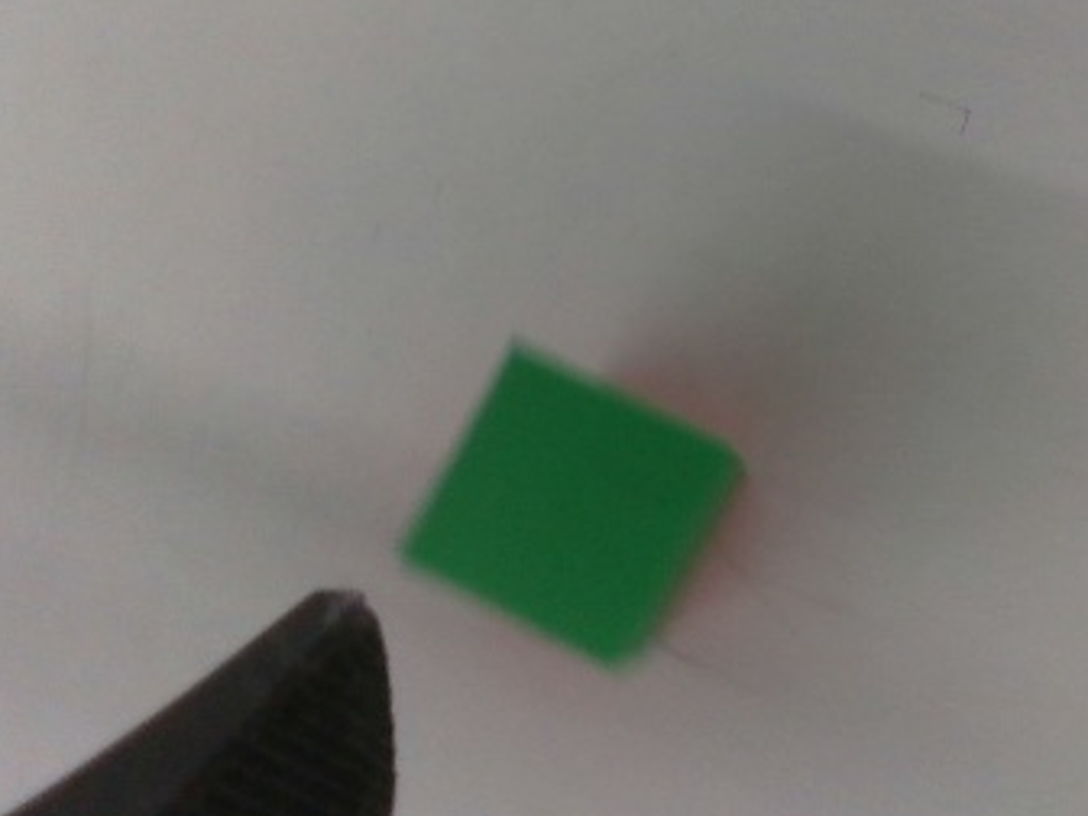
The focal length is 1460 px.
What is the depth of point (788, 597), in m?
0.375
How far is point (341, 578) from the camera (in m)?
0.382
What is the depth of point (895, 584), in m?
0.375
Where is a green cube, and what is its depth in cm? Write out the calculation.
Location: (568, 516)
Edges: (460, 447), (687, 565)
Size in the image = sqrt((687 - 460)^2 + (565 - 447)^2) = 256 px
Physical size: about 5.0 cm
Distance from the camera = focal length * physical size / size in the image = 1460 * 5.0 / 256 = 28.5 cm
